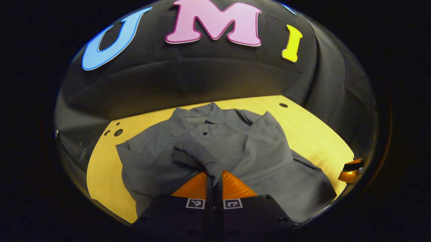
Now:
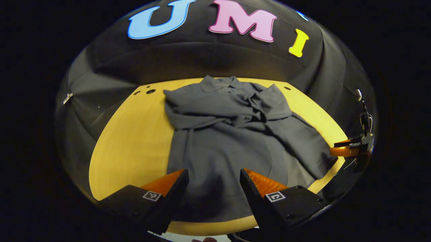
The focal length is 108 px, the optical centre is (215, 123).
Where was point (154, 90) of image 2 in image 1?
[122, 130]
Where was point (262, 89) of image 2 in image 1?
[251, 121]
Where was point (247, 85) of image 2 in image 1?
[231, 116]
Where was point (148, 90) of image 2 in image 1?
[117, 131]
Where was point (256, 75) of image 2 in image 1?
[244, 93]
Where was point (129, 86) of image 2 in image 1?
[102, 122]
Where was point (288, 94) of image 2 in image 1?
[284, 115]
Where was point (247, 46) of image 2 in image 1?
[225, 57]
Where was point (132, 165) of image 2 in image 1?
out of view
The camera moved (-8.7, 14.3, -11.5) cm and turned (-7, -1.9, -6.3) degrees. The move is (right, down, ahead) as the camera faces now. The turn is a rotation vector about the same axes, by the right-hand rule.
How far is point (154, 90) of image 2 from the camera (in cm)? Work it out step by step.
Match in image 1: (122, 130)
Lens distortion: too large to triangulate
Estimated depth: about 47.2 cm
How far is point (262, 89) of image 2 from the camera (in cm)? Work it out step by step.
Match in image 1: (251, 121)
Lens distortion: too large to triangulate
Estimated depth: about 46.0 cm
